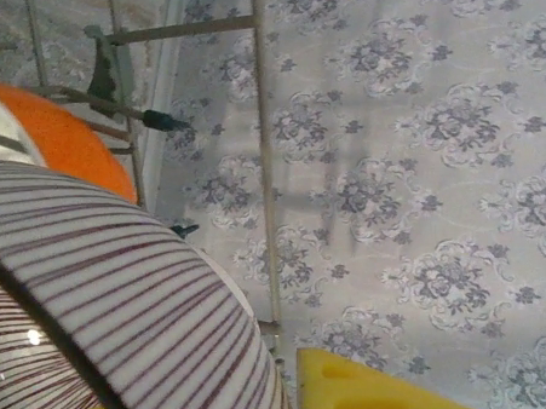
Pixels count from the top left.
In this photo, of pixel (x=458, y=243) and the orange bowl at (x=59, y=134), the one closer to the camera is the orange bowl at (x=59, y=134).
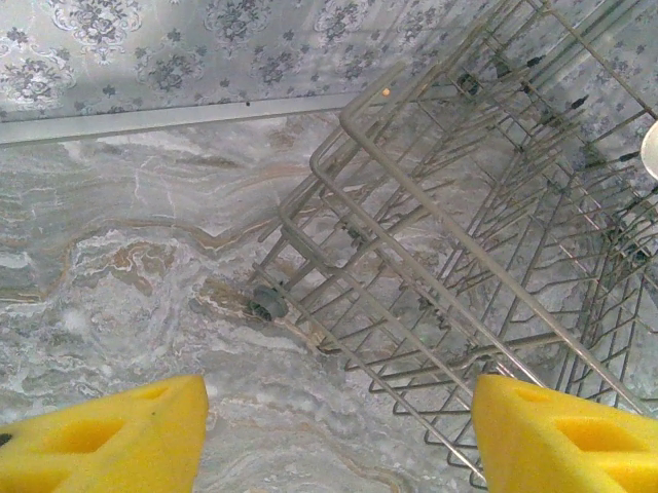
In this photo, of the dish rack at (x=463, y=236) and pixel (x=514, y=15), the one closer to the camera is the dish rack at (x=463, y=236).
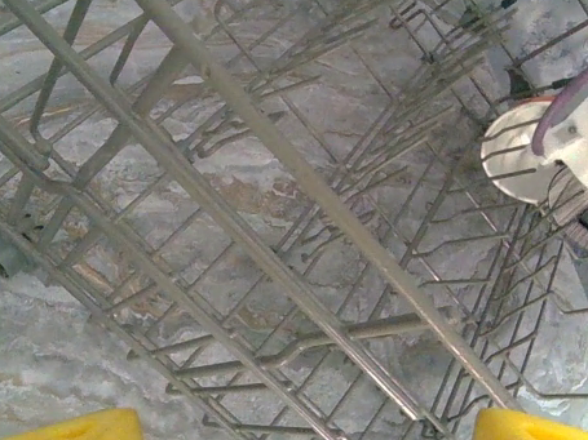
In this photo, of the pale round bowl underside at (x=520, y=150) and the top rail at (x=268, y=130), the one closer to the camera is the top rail.
